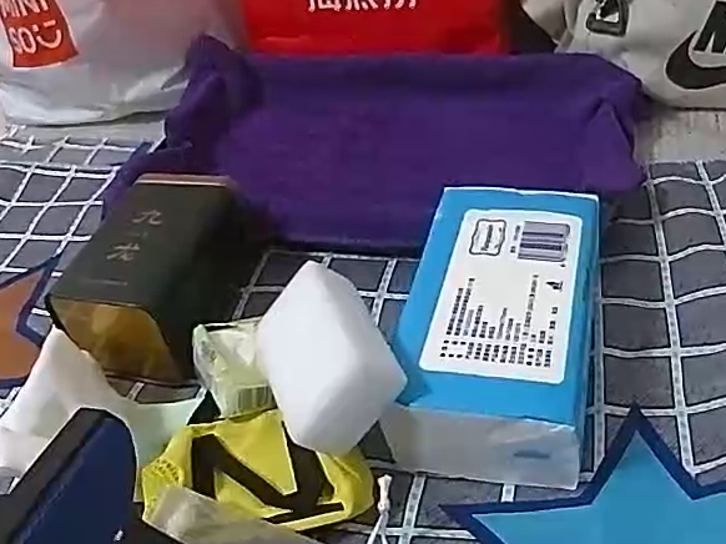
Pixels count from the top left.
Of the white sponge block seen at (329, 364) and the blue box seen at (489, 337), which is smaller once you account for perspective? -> white sponge block
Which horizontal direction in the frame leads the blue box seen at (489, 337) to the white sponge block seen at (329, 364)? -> left
